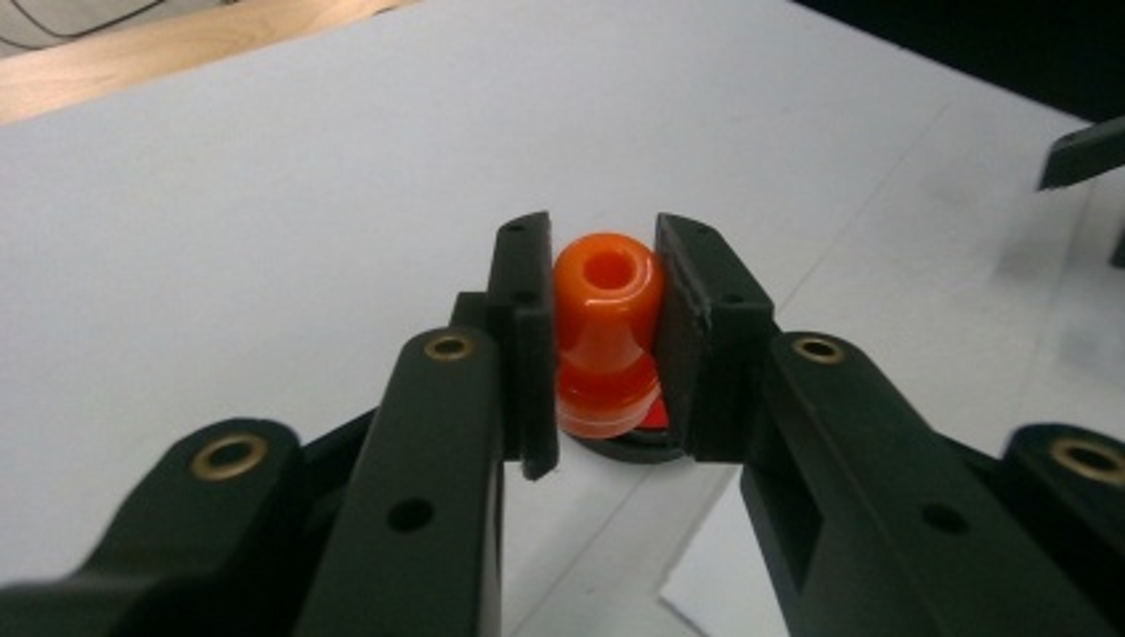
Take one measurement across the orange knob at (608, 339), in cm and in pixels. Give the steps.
True size ~ 4.0 cm
Opposite edges: (608, 234), (608, 436)
Size in the image = 436 - 234 = 202 px
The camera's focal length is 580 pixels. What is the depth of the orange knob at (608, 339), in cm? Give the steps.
Depth = focal length * true size / size in the image = 580 * 4.0 / 202 = 11.5 cm
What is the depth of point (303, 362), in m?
0.191
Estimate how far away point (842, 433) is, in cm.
6.2
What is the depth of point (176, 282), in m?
0.205
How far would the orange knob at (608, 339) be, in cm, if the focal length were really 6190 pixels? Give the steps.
Depth = focal length * true size / size in the image = 6190 * 4.0 / 202 = 122.6 cm
